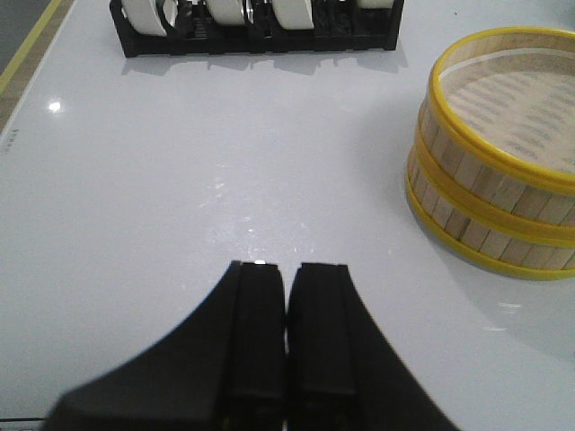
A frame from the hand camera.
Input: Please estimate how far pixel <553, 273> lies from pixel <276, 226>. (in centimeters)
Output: 25.7 centimeters
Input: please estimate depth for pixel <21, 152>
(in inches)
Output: 20.9 inches
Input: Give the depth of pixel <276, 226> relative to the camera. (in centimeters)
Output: 44.8 centimeters
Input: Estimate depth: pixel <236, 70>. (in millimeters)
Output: 630 millimeters
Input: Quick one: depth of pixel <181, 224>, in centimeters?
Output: 45.3 centimeters
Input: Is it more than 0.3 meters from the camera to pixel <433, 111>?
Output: yes
